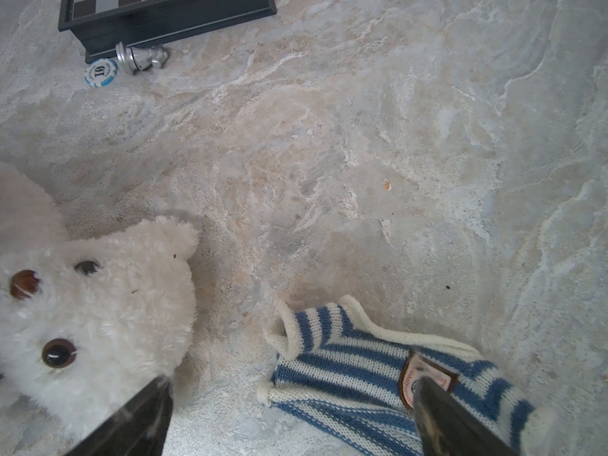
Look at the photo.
Weighing the poker chip seen at (100, 72) against the blue-and-white striped shirt seen at (353, 374) for camera distance, the nearer is the blue-and-white striped shirt.
Out of the surface at (279, 146) and the surface at (490, 422), closest to the camera is the surface at (490, 422).
Looking through the camera, the surface at (585, 67) is about 11 inches away.
The z-distance from the camera to the folded chessboard seen at (158, 16) is 12 inches.
